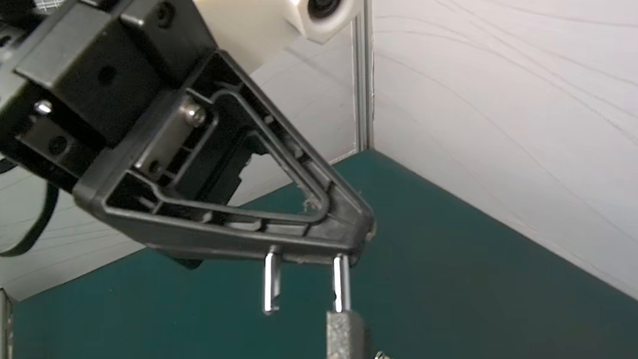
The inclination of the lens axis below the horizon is 31°.
